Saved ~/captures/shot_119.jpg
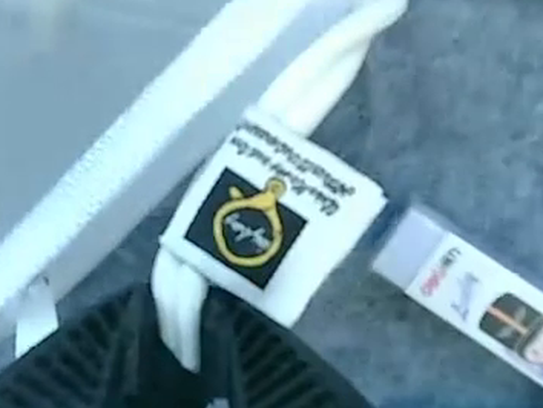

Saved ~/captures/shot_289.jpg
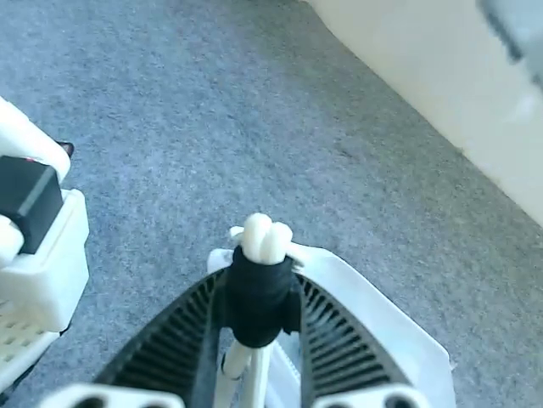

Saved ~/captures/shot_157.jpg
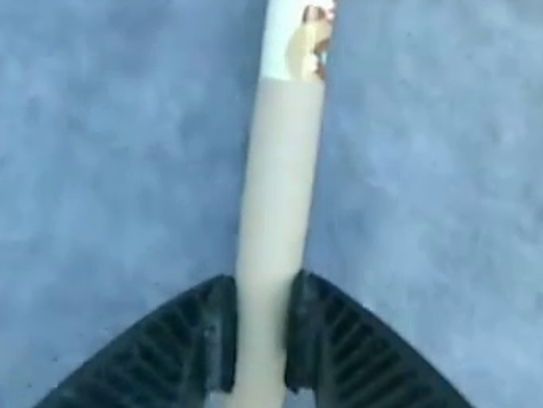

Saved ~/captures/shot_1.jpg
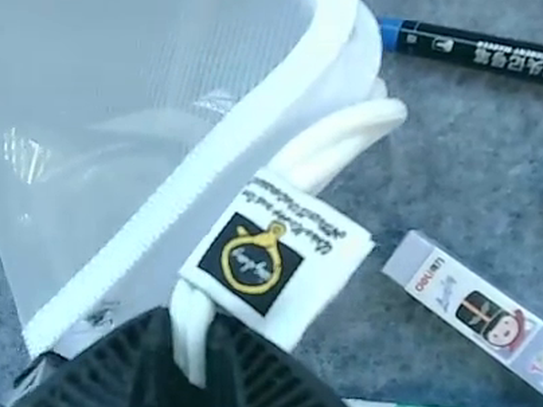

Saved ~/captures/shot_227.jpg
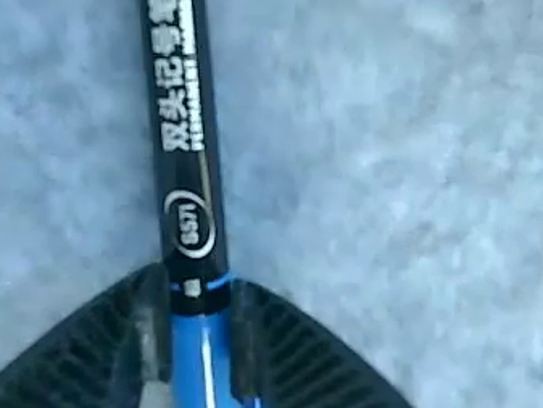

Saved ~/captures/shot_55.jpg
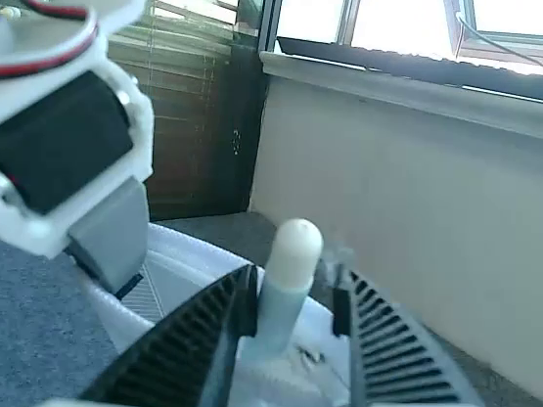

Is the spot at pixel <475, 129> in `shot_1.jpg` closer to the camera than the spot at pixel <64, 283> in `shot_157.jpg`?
Nope.
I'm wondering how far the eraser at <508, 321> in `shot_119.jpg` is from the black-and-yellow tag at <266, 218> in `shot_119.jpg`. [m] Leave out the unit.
0.056
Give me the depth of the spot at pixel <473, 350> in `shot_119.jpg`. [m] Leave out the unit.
0.159
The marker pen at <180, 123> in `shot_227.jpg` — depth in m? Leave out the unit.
0.110
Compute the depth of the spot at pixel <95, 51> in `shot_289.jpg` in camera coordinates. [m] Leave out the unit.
0.434
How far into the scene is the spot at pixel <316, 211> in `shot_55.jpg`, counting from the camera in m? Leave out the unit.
0.661
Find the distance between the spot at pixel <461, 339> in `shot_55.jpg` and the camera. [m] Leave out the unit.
0.492
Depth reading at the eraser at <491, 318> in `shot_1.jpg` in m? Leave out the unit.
0.170
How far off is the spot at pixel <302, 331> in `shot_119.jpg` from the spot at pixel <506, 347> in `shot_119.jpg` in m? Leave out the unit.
0.047
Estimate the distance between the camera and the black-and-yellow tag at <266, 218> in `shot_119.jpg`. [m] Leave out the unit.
0.119
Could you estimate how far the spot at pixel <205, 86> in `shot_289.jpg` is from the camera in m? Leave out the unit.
0.451
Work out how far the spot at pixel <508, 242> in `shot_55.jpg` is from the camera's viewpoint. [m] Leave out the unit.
0.438
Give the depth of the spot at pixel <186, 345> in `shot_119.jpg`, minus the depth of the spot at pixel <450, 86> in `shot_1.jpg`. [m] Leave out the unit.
-0.071
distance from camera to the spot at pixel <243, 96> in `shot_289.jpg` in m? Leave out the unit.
0.463
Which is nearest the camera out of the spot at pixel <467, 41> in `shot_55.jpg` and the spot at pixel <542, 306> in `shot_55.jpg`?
spot at pixel <542, 306> in `shot_55.jpg`
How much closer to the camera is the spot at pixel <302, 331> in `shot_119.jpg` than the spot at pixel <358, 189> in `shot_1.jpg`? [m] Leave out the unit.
0.034
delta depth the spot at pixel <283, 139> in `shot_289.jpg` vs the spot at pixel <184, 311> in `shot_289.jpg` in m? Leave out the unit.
0.331
